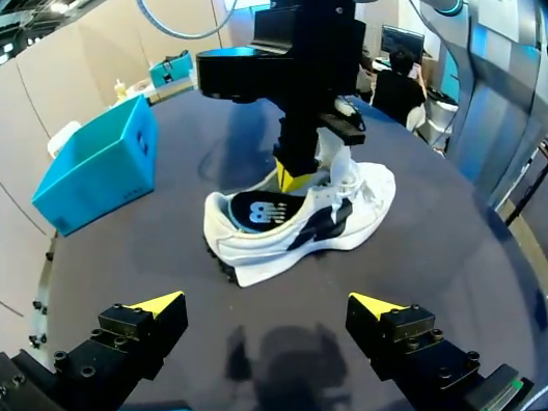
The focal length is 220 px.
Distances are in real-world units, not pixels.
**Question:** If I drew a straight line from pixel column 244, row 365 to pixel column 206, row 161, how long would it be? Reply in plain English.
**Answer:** The estimated distance from pixel column 206, row 161 to pixel column 244, row 365 is 400 mm.

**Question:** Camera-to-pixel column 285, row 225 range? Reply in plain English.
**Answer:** Seen from the camera, pixel column 285, row 225 lies at a depth of 224 mm.

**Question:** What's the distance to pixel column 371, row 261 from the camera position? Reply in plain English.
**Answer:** Pixel column 371, row 261 has a depth from the camera of 276 mm.

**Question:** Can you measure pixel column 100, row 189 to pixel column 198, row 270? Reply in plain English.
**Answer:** The 3D distance between pixel column 100, row 189 and pixel column 198, row 270 comes to 286 mm.

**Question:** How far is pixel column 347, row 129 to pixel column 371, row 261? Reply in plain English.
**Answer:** The vector from pixel column 347, row 129 to pixel column 371, row 261 has a length of 210 mm.

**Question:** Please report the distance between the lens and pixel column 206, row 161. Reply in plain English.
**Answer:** Relative to the camera, pixel column 206, row 161 sits at a depth of 461 mm.

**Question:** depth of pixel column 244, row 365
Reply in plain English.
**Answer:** The camera is separated from pixel column 244, row 365 by 203 mm.

